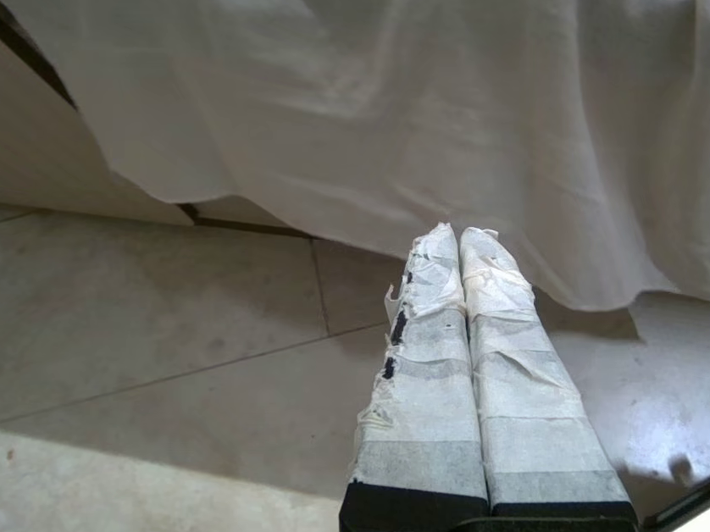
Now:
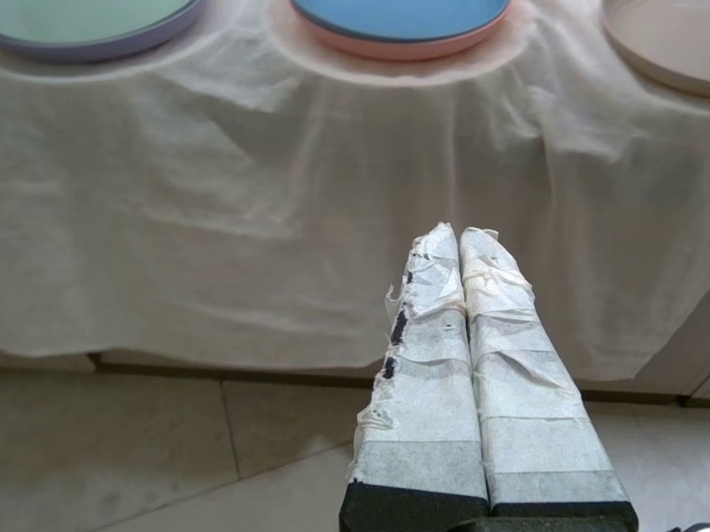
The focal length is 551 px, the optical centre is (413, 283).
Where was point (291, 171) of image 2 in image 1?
[376, 42]
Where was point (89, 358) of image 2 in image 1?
[186, 213]
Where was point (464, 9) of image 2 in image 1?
out of view
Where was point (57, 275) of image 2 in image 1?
[142, 150]
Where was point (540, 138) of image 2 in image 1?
[691, 0]
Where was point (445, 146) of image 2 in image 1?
[564, 12]
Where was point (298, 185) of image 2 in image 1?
[385, 59]
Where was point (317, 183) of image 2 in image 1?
[406, 57]
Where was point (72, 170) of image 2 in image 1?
[141, 39]
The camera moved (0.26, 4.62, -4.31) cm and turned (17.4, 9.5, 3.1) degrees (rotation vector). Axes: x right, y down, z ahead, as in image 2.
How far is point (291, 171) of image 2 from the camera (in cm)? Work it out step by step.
In image 1: (376, 42)
Lens distortion: small
With the camera's turn undone = (376, 42) rotated by (-17.4, -9.5, -3.1) degrees = (280, 224)
Disparity in y = 224 - 171 = 53 px
Pixels from centre = 224 - 283 = -59 px
Depth = (focal length · move down - pixels from centre · move ahead) / disparity = (551 · 4.62 - (-59) · (-4.31)) / 53 = (2545.62 - 254.29) / 53 = 2291.33 / 53 = 43.2 cm
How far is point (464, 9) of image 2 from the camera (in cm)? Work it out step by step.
In image 1: out of view, so can't triangulate
Depth by eye ≈ 47.3 cm
